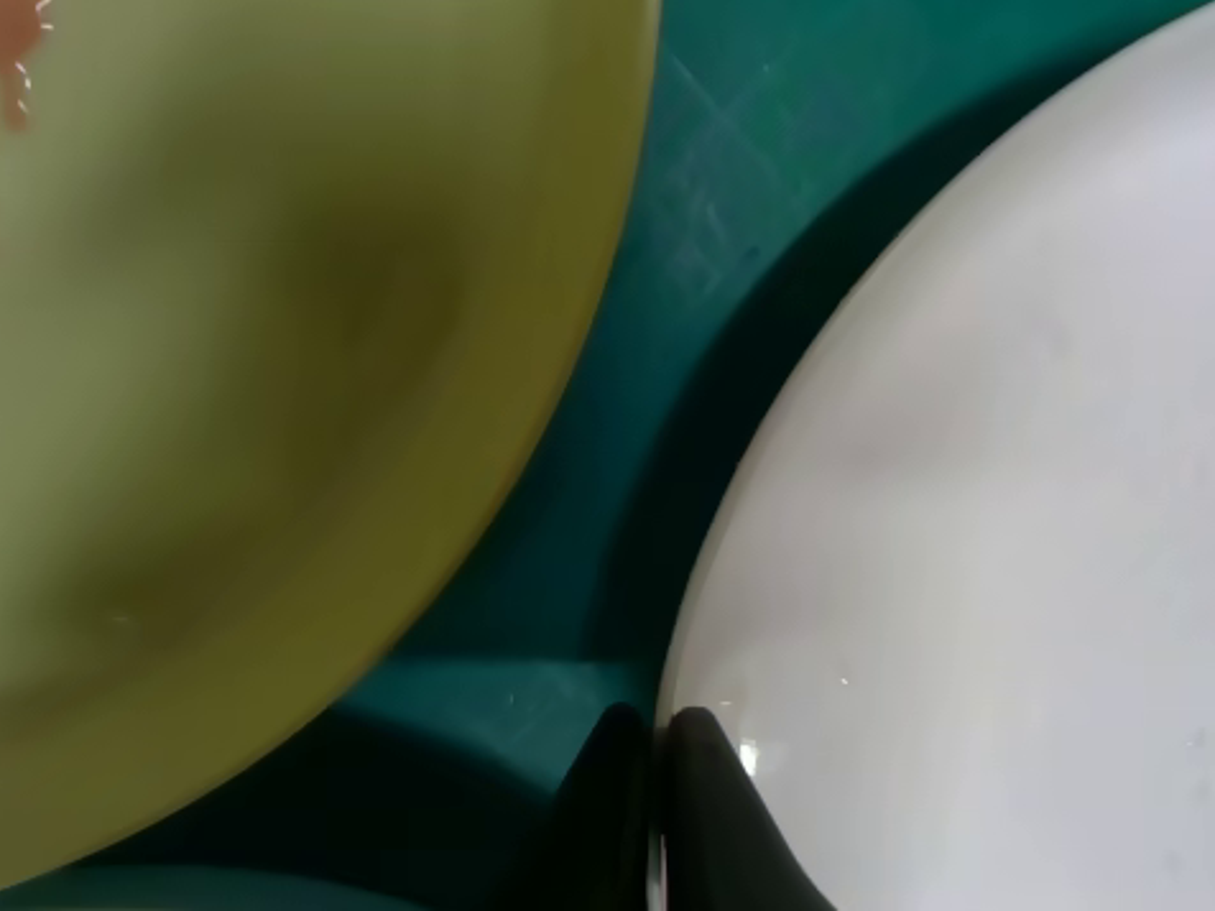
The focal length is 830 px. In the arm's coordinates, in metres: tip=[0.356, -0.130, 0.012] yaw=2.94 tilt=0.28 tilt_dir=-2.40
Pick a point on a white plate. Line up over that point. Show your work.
White plate: pixel (1114, 452)
Going straight down, the gripper lands at: (630, 682)
Error right in the picture ≈ 0.065 m
Error up in the picture ≈ 0.030 m
Picture right, in the arm's axes = (cos(yaw), sin(yaw)) = (cos(2.94), sin(2.94)) = (-0.980, 0.200)
Picture up, in the arm's axes = (-sin(yaw), cos(yaw)) = (-0.200, -0.980)
Move = error right × picture right + error up × picture up = 0.065 × (-0.980, 0.200) + 0.030 × (-0.200, -0.980) = (-0.070, -0.016) m
Goal = tip + move = (0.356, -0.130) + (-0.070, -0.016) = (0.286, -0.146) m
Distance to move = √((-0.070)² + (-0.016)²) = 0.072 m
Already lined up (within 0.02 m)? 0.072 ≥ 0.02, so no
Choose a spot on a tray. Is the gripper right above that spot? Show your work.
Tray: pixel (601, 567)
Going straight down, the gripper lands at: (630, 682)
Error right in the picture ≈ -0.003 m
Error up in the picture ≈ 0.017 m
Picture right, in the arm's axes = (cos(yaw), sin(yaw)) = (cos(2.94), sin(2.94)) = (-0.980, 0.200)
Picture up, in the arm's axes = (-sin(yaw), cos(yaw)) = (-0.200, -0.980)
Move = error right × picture right + error up × picture up = -0.003 × (-0.980, 0.200) + 0.017 × (-0.200, -0.980) = (0.000, -0.017) m
Goal = tip + move = (0.356, -0.130) + (0.000, -0.017) = (0.356, -0.147) m
Distance to move = √(0.000² + (-0.017)²) = 0.017 m
Lined up (within 0.02 m)? 0.017 < 0.02, so yes
